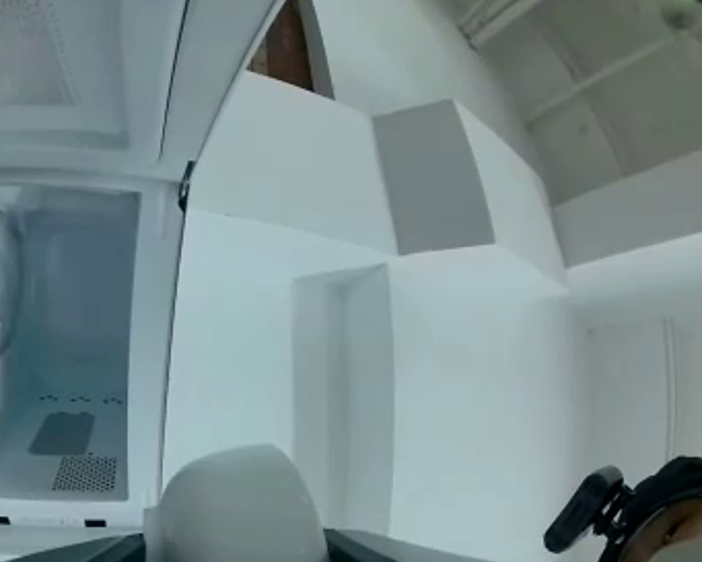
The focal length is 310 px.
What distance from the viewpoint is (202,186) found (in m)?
0.46

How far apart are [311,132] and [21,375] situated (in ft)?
2.27

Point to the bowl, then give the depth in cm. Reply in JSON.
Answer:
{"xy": [237, 560], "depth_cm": 6.0}

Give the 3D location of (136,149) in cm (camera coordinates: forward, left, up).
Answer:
(14.0, 10.4, 7.7)

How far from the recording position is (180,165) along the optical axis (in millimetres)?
166

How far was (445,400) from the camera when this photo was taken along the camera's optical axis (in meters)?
0.71

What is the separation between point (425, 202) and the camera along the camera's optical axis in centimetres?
71.9

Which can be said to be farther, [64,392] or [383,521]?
[383,521]

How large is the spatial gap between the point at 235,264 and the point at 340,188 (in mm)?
259

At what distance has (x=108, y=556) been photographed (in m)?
0.04

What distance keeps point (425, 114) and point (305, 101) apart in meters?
0.29

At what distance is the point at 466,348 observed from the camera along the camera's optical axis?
2.649 feet

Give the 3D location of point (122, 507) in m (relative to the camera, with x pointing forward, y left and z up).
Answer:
(0.179, 0.201, -0.203)

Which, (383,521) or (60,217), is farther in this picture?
(383,521)

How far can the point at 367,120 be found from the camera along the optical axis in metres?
0.81

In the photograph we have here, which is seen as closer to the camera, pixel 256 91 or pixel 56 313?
pixel 56 313

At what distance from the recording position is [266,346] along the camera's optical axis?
2.079 ft

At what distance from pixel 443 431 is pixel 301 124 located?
0.73 m
